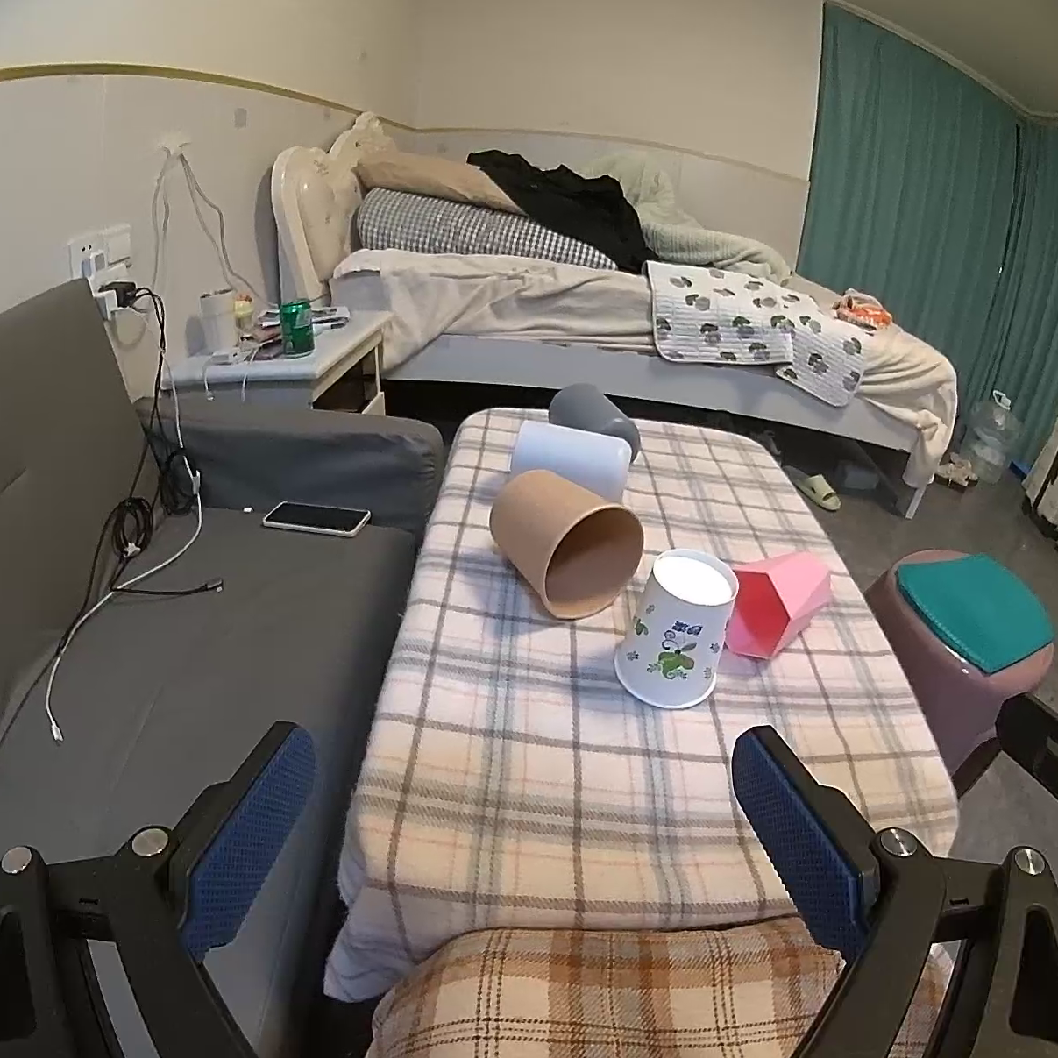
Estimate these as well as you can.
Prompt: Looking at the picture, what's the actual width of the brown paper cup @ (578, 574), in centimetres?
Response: Roughly 7.6 cm.

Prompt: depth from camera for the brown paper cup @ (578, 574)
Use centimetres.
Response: 41.8 cm, roughly.

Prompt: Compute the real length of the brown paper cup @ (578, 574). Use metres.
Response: Approximately 0.113 m.

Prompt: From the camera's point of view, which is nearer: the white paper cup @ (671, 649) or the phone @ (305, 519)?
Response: It looks like the white paper cup is nearer.

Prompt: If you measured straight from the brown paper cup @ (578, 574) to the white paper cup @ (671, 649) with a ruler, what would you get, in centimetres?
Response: 12.9 cm or so.

